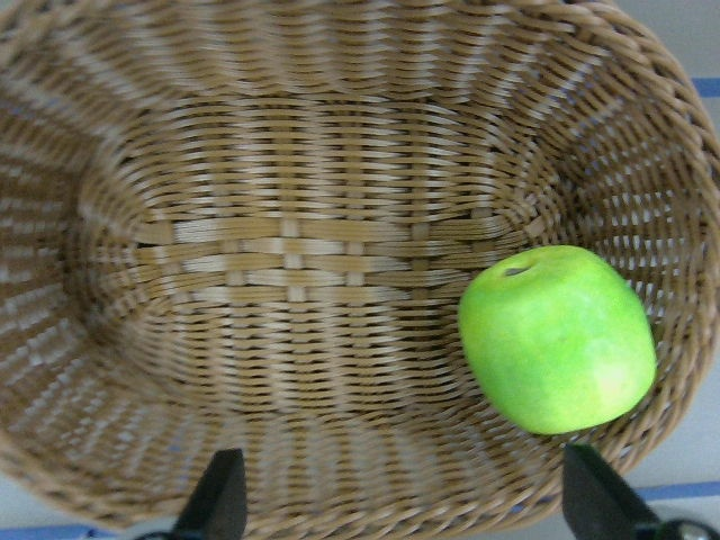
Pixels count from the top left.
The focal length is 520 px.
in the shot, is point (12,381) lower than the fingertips No.
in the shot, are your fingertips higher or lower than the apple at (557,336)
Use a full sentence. In the shot, the fingertips appear lower than the apple at (557,336).
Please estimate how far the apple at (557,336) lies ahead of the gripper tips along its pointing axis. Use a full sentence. Looking down the gripper's axis, the fingertips are behind the apple at (557,336) by 57 mm.
